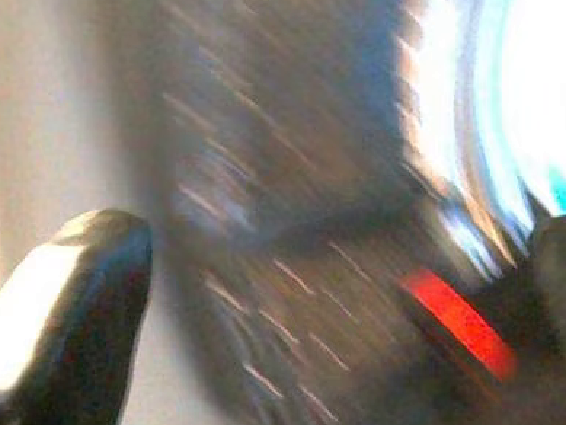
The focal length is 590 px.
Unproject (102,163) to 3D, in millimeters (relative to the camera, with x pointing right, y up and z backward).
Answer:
(-81, 22, -264)

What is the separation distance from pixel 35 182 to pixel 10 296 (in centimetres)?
18.1

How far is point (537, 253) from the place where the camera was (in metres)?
0.099

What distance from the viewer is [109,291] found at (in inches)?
2.89

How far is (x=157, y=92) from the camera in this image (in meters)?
0.295

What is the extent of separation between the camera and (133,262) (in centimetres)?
8.3

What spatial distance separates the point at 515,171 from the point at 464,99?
80 millimetres

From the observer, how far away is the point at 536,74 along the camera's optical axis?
0.550 m

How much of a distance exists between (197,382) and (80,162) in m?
0.134

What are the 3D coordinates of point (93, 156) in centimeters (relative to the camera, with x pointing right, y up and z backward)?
(-8.3, 2.4, -25.7)

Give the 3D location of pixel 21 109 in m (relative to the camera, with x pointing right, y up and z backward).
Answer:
(-0.101, 0.040, -0.227)

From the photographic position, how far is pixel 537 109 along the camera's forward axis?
21.73 inches

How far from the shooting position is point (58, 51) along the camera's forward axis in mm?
239

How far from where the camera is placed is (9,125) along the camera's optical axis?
22.4cm

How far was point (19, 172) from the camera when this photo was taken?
0.227 metres
